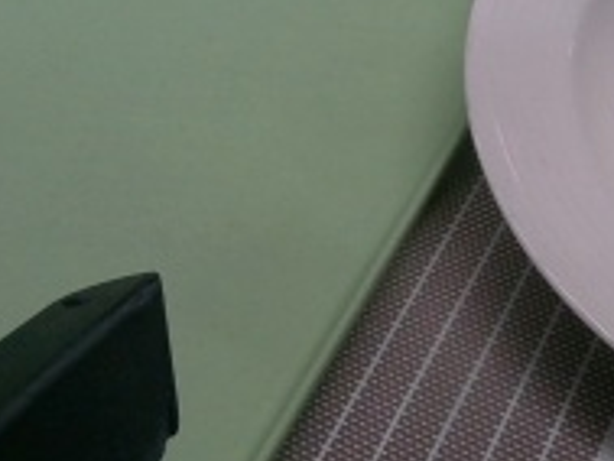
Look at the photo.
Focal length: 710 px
distance from camera to the placemat at (521, 400)?
17.7 centimeters.
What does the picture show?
A smooth green flat surface lies beside a pale plate, with a brown woven mat with light stripes underneath and a dark gripper finger at the lower left.
Guess how far the spot at pixel (323, 163) is from the lens.
22.2 centimeters.
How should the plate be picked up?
Grip the rim gently, keep level
Depth estimate for the spot at pixel (167, 147), please.
23.7 centimeters.
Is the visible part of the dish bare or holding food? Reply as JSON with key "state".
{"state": "bare"}
